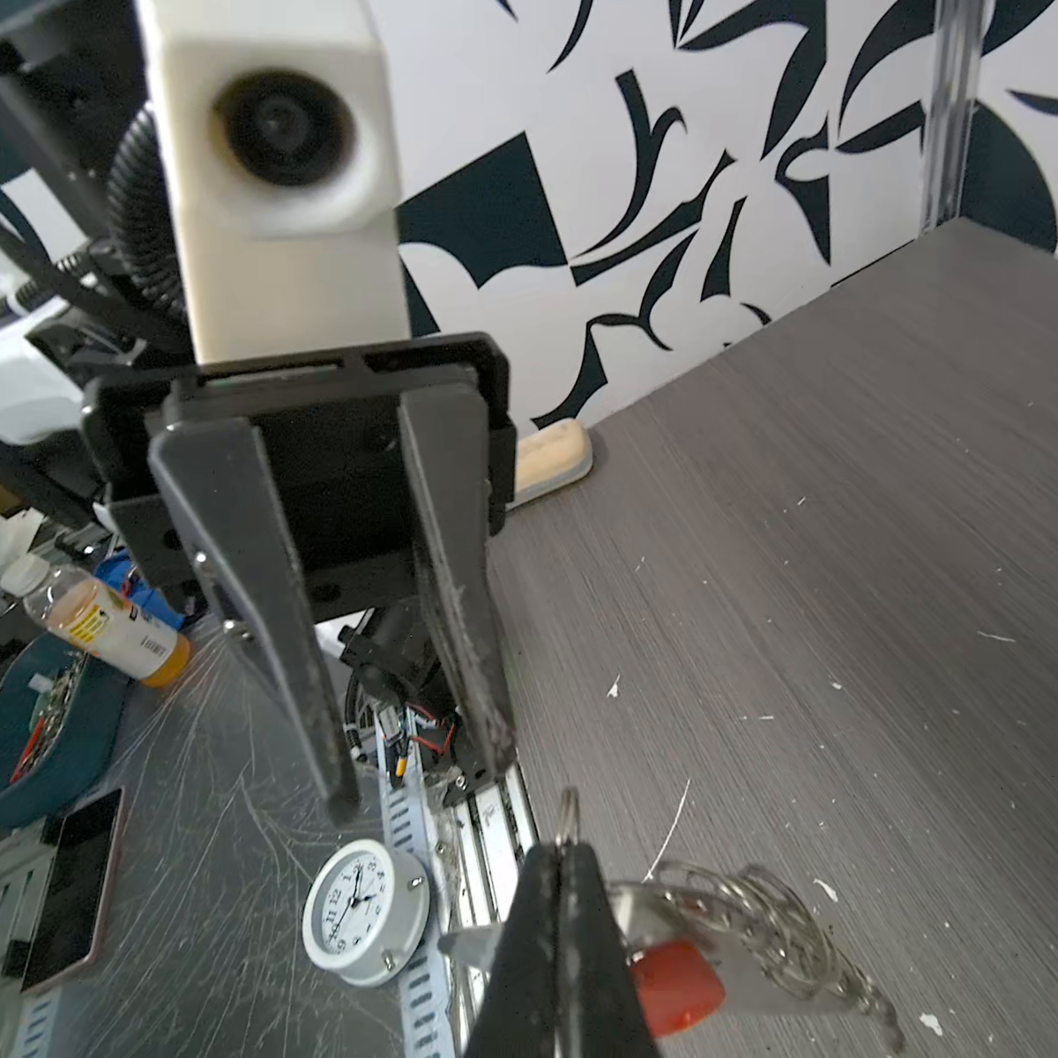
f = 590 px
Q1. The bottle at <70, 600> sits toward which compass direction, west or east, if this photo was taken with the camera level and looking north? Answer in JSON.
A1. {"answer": "west"}

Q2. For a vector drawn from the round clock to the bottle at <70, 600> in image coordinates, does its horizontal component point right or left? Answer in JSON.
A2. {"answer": "left"}

